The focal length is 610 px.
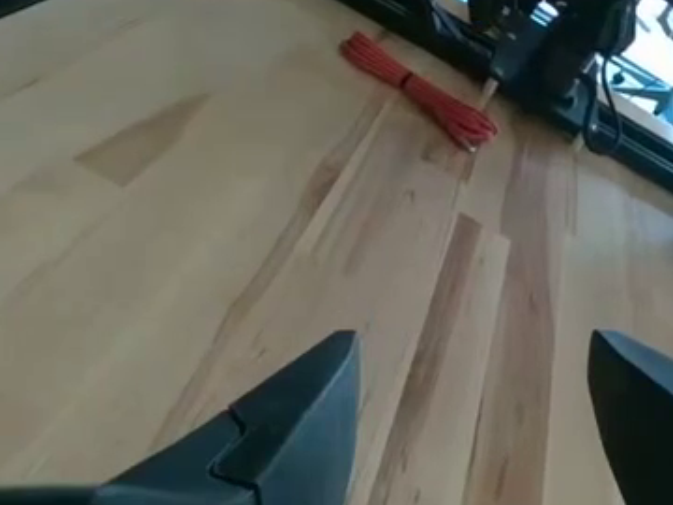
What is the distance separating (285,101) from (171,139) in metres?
0.103

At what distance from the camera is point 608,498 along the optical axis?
31.6 cm

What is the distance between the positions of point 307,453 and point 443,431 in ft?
0.837

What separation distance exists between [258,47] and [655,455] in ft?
1.545

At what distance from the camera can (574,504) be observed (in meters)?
0.307

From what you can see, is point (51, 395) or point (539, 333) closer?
point (51, 395)

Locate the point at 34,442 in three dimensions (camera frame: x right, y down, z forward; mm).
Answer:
(-113, 72, 248)

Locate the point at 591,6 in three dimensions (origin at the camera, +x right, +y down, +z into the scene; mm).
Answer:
(234, -226, 526)

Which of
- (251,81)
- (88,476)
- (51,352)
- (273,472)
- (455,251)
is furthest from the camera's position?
(251,81)

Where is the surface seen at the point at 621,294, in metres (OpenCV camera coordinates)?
(0.224, 0.033, 0.448)

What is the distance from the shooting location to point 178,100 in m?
0.416

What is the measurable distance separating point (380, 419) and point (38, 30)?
0.326 meters

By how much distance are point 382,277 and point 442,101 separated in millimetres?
215

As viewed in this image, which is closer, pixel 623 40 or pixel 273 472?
pixel 273 472

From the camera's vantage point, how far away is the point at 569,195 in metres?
0.519

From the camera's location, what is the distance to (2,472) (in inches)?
9.38

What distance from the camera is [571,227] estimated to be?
0.488 metres

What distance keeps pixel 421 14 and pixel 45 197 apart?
41.2 cm

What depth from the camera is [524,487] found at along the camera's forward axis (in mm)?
304

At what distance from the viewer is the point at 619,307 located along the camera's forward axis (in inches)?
17.18

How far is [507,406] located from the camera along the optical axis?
1.102 feet

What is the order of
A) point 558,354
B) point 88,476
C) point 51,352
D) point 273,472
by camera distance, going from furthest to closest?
point 558,354
point 51,352
point 88,476
point 273,472

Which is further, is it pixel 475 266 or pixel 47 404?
pixel 475 266
